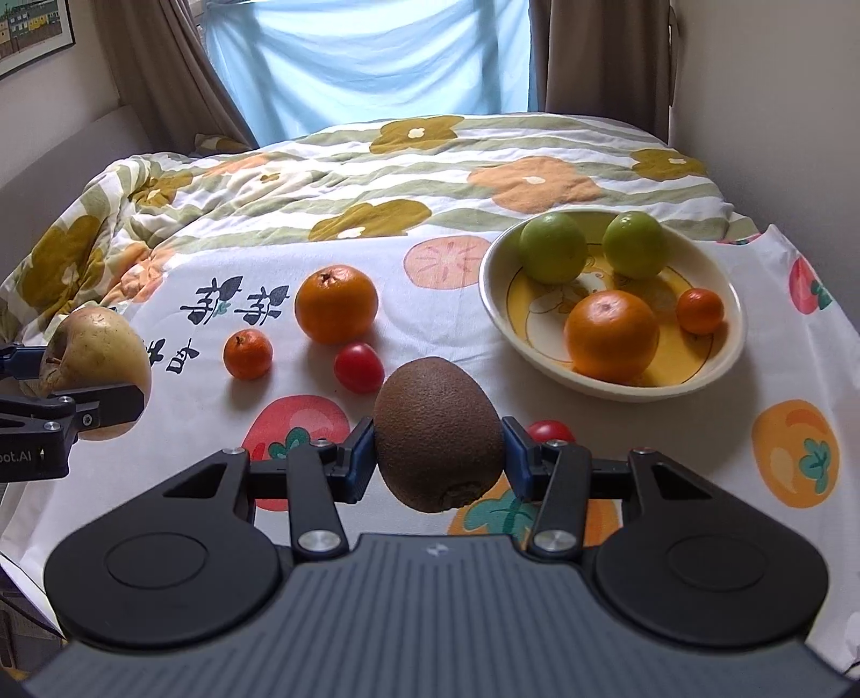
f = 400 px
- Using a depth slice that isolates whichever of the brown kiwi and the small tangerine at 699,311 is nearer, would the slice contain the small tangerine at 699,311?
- no
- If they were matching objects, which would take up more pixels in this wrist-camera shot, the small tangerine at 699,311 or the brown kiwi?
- the brown kiwi
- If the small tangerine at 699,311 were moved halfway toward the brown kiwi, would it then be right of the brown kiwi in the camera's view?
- yes
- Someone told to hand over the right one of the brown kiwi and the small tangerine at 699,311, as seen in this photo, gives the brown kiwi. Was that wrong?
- yes
